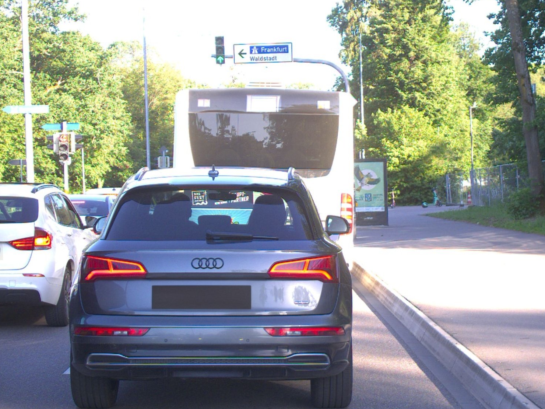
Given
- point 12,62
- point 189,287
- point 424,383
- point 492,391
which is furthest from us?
point 12,62

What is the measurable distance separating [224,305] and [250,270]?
278mm

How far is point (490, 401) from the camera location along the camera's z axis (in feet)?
29.0

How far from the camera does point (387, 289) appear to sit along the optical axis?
58.8ft

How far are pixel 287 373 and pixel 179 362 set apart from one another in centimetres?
66

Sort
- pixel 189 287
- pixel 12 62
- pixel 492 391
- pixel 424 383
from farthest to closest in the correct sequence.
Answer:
1. pixel 12 62
2. pixel 424 383
3. pixel 492 391
4. pixel 189 287

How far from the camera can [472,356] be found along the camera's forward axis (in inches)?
401

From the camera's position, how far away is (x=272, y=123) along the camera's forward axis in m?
17.2

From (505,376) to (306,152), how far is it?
8376mm

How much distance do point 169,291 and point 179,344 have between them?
1.18ft

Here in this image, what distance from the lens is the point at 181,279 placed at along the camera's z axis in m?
7.71

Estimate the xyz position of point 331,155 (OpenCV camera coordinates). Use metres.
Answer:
(0.81, -0.66, 17.28)

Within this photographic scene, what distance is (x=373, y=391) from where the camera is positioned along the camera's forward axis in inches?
375

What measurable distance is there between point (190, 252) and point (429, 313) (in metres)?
6.24

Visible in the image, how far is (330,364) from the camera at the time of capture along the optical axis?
25.0ft

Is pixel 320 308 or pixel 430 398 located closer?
pixel 320 308

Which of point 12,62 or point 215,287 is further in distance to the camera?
point 12,62

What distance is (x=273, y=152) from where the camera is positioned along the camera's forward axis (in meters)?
17.2

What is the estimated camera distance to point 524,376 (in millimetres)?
8969

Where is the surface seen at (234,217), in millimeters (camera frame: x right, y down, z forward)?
(-235, 80, 7748)

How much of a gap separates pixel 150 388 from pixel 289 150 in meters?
8.96

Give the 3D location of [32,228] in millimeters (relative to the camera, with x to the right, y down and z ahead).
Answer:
(-2469, 247, 13004)

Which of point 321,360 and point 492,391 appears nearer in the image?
point 321,360
